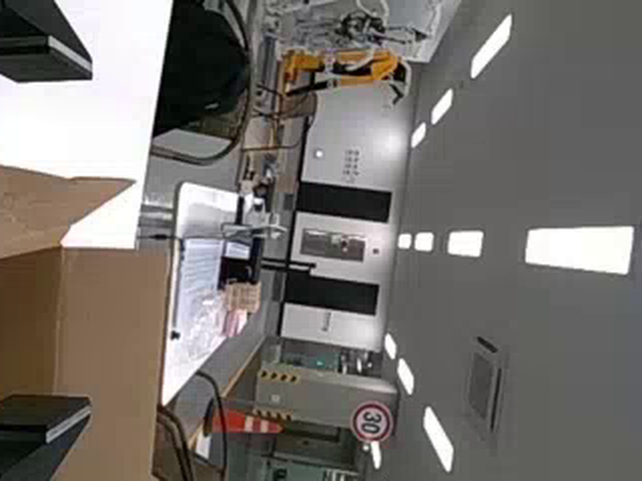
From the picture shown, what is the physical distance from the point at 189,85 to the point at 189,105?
2.13 inches

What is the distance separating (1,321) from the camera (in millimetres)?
273

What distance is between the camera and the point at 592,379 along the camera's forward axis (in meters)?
2.601

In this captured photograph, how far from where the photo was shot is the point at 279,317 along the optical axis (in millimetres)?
9167

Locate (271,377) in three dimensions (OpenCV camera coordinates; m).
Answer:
(-0.916, 2.545, 8.001)

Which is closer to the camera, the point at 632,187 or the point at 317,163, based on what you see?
the point at 632,187

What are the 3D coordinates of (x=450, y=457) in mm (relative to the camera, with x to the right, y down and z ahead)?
(1408, 2382, 4790)

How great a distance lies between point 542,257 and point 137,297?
11.635 feet

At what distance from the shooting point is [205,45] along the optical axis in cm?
120.6

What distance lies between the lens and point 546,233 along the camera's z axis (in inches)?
131.07

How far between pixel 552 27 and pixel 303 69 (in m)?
3.428

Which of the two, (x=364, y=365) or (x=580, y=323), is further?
(x=364, y=365)

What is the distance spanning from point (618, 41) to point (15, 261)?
11.709ft

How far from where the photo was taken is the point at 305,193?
29.824ft

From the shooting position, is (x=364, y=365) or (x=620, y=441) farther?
(x=364, y=365)

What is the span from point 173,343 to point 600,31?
3490mm

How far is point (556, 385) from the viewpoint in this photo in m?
2.970

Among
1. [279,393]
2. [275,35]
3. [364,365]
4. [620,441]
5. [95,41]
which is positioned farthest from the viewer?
[364,365]

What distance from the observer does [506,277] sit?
4065 mm

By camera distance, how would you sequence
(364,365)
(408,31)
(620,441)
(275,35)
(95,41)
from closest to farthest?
(95,41) → (620,441) → (408,31) → (275,35) → (364,365)

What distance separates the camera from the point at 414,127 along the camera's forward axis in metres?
9.032

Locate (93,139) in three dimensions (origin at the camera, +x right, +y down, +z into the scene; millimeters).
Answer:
(-258, -115, 477)

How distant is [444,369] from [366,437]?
139.9 cm
